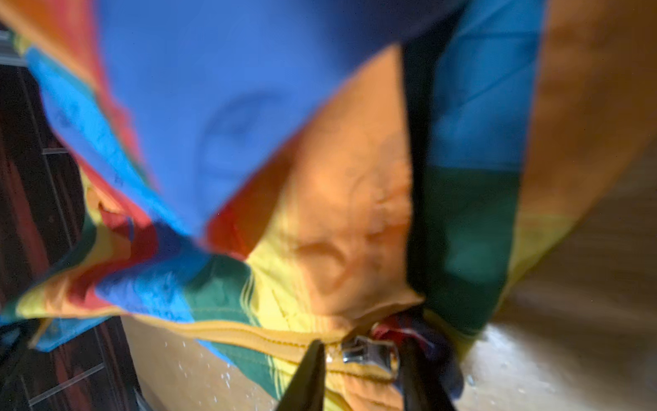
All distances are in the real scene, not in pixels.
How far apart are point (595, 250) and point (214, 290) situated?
15.6 cm

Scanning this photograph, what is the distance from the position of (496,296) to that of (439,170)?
0.127ft

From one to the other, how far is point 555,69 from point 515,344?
3.10 inches

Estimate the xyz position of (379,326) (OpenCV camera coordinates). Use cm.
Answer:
(1.7, 3.6, 8.9)

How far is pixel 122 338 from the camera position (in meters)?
0.73

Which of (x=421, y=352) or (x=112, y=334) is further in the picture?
(x=112, y=334)

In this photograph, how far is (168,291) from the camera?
0.18 meters

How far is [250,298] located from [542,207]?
11.8 centimetres

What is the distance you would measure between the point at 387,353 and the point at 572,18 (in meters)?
0.09

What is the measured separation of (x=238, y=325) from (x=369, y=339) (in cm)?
8.4

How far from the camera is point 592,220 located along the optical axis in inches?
2.57

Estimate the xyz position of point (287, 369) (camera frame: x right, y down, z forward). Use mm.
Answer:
(-18, 70, 134)

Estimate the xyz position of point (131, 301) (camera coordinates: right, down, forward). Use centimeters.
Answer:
(-13.3, 6.0, 20.9)

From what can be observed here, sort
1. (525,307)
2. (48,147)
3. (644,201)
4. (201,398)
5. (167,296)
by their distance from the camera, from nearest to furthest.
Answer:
(644,201), (525,307), (167,296), (201,398), (48,147)

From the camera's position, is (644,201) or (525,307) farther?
(525,307)

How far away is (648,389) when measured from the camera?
65 mm

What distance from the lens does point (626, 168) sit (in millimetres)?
58

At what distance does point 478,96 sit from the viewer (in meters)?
0.06

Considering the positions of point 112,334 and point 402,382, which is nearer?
point 402,382

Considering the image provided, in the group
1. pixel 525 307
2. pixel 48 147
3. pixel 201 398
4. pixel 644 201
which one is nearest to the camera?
pixel 644 201

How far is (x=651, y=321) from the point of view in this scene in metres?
0.06

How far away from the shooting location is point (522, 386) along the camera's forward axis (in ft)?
0.29

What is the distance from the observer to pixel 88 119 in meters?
0.16
